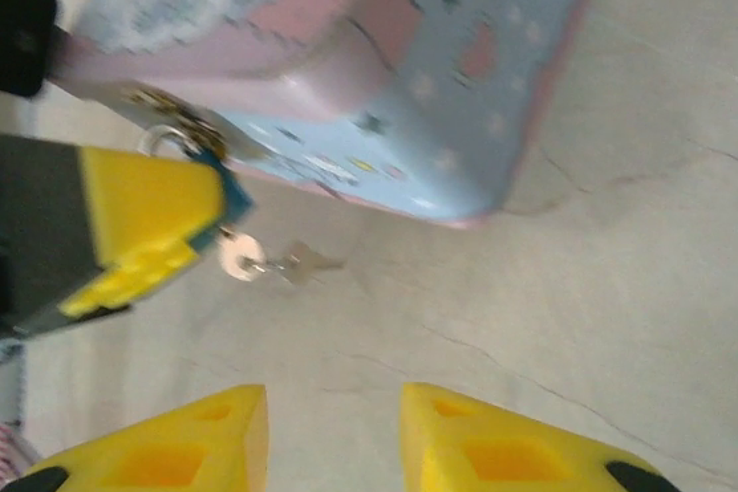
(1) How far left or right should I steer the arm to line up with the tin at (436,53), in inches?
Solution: right by 0.9 in
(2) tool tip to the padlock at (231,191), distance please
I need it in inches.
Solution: ~3.3 in
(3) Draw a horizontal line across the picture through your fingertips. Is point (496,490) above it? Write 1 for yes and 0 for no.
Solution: 0
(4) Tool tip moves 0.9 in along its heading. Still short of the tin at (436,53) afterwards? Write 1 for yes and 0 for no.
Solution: 1
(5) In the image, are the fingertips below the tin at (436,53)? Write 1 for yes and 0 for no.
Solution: 1
